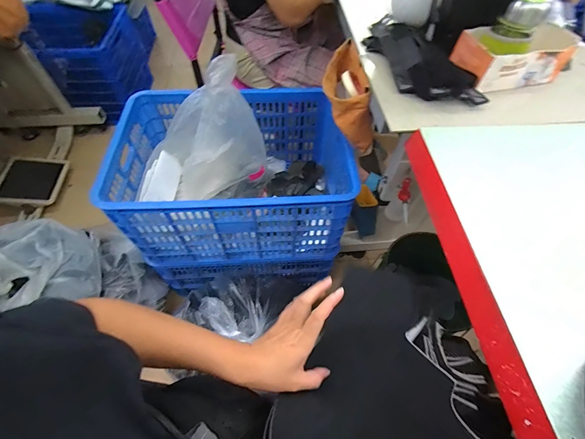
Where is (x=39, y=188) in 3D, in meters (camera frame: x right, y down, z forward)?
(-1.124, -0.139, 1.293)

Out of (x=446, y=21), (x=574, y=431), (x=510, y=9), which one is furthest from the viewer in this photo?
(x=446, y=21)

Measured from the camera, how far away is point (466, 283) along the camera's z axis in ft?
1.237

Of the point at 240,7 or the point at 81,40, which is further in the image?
the point at 81,40

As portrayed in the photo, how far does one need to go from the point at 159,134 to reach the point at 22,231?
1.543 ft

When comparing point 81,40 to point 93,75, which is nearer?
point 93,75

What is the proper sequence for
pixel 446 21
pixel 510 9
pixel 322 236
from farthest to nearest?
pixel 322 236
pixel 446 21
pixel 510 9

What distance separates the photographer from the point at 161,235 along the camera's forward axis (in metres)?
0.727

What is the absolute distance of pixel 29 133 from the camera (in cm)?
142.8

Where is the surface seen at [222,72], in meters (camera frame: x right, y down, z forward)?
(-0.163, -0.343, 0.683)

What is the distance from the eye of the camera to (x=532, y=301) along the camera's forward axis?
13.98 inches

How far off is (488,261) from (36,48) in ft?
5.819

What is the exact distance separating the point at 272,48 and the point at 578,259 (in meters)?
0.882

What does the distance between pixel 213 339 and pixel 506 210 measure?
1.426ft

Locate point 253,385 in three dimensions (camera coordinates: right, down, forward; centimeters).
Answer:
(-4.4, 18.5, 32.4)

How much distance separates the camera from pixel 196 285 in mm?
1008

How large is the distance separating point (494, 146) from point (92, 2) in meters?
1.891

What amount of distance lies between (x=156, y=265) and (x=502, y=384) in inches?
32.43

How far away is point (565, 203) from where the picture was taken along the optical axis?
423 mm

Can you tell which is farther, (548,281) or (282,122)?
(282,122)

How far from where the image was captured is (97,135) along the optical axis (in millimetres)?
1471

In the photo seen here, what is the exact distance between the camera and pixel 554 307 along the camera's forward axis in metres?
0.347

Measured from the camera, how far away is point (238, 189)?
886 mm
